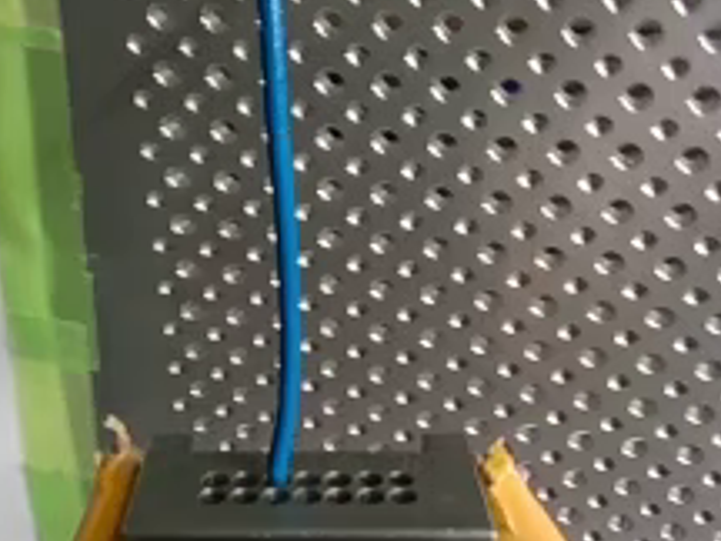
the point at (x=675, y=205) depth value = 346 mm
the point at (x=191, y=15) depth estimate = 349 mm
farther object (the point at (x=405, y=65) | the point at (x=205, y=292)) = the point at (x=205, y=292)
